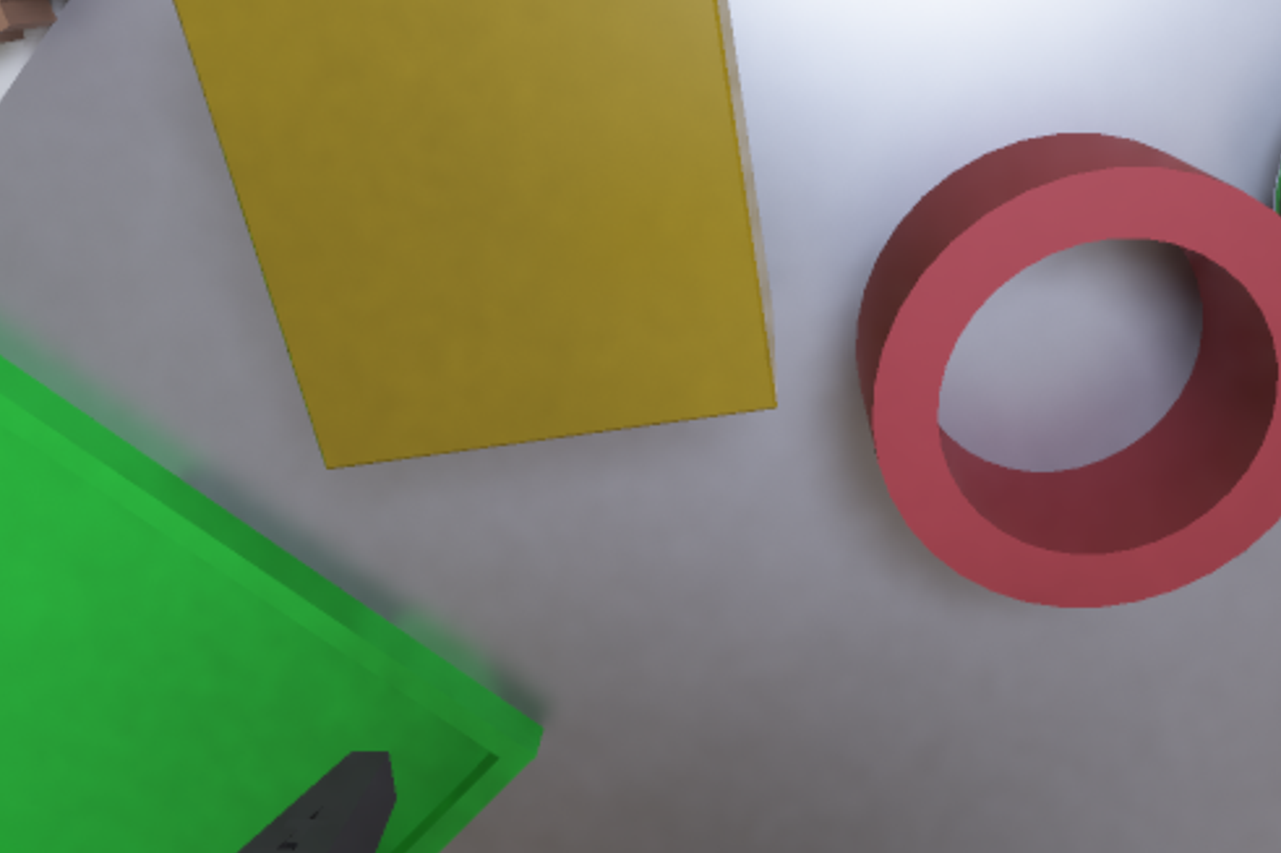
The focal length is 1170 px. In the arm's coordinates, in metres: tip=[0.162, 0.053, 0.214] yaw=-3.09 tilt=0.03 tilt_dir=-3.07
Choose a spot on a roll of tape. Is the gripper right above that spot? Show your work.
Roll of tape: pixel (1172, 473)
Spot straight below the gripper: (808, 308)
Offset right in the image ≈ 0.091 m
Offset up in the image ≈ -0.037 m
Image right, in the arm's axes = (cos(yaw), sin(yaw)) = (cos(-3.09), sin(-3.09)) = (-0.999, -0.052)
Image up, in the arm's axes = (-sin(yaw), cos(yaw)) = (0.052, -0.999)
Move = offset right × image right + offset up × image up = 0.091 × (-0.999, -0.052) + (-0.037) × (0.052, -0.999) = (-0.093, 0.032) m
New position = tip + move = (0.162, 0.053) + (-0.093, 0.032) = (0.069, 0.085) m
Length of the move = √((-0.093)² + 0.032²) = 0.098 m
Lined up (within 0.02 m)? 0.098 ≥ 0.02, so no
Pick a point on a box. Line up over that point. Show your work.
Box: pixel (491, 160)
Spot straight below the gripper: (808, 308)
Offset right in the image ≈ -0.062 m
Offset up in the image ≈ 0.049 m
Image right, in the arm's axes = (cos(yaw), sin(yaw)) = (cos(-3.09), sin(-3.09)) = (-0.999, -0.052)
Image up, in the arm's axes = (-sin(yaw), cos(yaw)) = (0.052, -0.999)
Move = offset right × image right + offset up × image up = -0.062 × (-0.999, -0.052) + 0.049 × (0.052, -0.999) = (0.064, -0.046) m
New position = tip + move = (0.162, 0.053) + (0.064, -0.046) = (0.226, 0.007) m
Length of the move = √(0.064² + (-0.046)²) = 0.079 m
Lined up before the move (within 0.02 m)? 0.079 ≥ 0.02, so no
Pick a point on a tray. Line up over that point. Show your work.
Tray: pixel (150, 679)
Spot straight below the gripper: (808, 308)
Offset right in the image ≈ -0.193 m
Offset up in the image ≈ -0.111 m
Image right, in the arm's axes = (cos(yaw), sin(yaw)) = (cos(-3.09), sin(-3.09)) = (-0.999, -0.052)
Image up, in the arm's axes = (-sin(yaw), cos(yaw)) = (0.052, -0.999)
Move = offset right × image right + offset up × image up = -0.193 × (-0.999, -0.052) + (-0.111) × (0.052, -0.999) = (0.187, 0.121) m
New position = tip + move = (0.162, 0.053) + (0.187, 0.121) = (0.349, 0.174) m
Length of the move = √(0.187² + 0.121²) = 0.223 m
Lined up before the move (within 0.02 m)? 0.223 ≥ 0.02, so no
